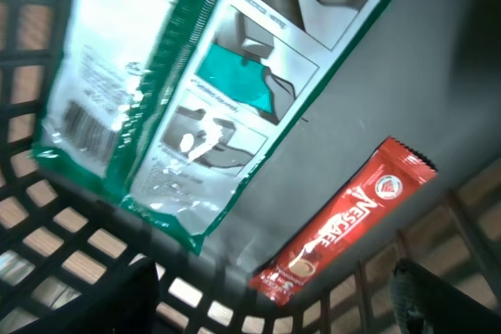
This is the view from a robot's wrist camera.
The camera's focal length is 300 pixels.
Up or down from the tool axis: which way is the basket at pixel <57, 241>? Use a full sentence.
In the tool frame, pointing straight at the basket at pixel <57, 241> requires the gripper to move down.
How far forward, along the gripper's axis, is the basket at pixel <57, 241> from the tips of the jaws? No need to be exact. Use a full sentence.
The along-axis distance from the fingertips to the basket at pixel <57, 241> works out to 9 centimeters.
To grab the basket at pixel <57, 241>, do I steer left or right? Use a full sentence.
With the gripper as reference, the basket at pixel <57, 241> sits to the left.
